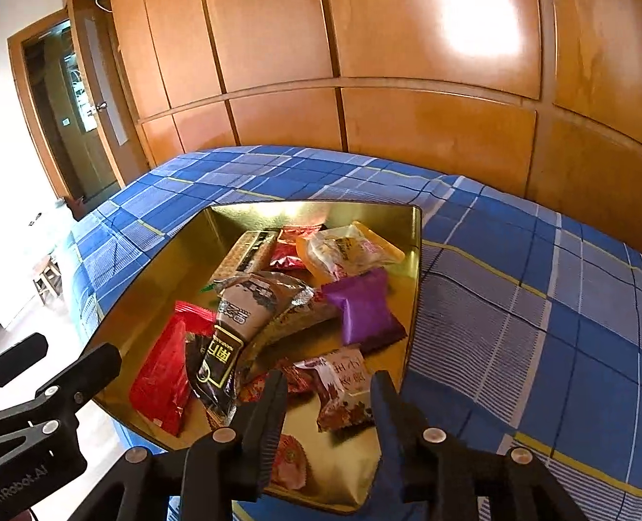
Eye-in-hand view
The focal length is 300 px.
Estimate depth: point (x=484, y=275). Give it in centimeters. Around 27.5 centimeters
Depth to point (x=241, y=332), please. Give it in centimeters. Around 19.6 centimeters
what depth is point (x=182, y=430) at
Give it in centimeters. Around 19.2 centimeters
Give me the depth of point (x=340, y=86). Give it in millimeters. Around 532 millimeters
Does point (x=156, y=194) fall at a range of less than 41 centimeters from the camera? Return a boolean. False
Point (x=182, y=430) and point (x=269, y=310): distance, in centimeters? Around 12.6 centimeters
